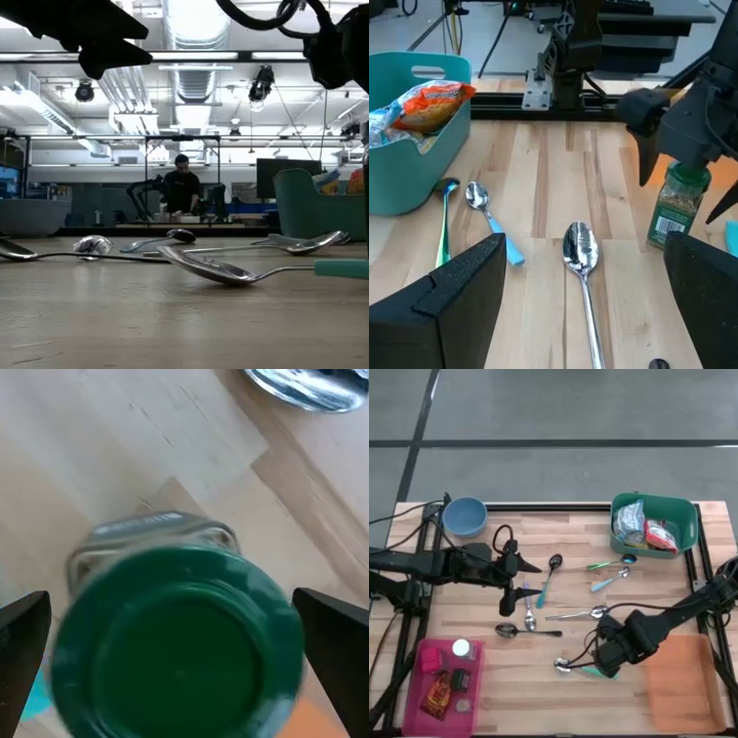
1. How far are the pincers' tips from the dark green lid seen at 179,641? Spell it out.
Five centimetres.
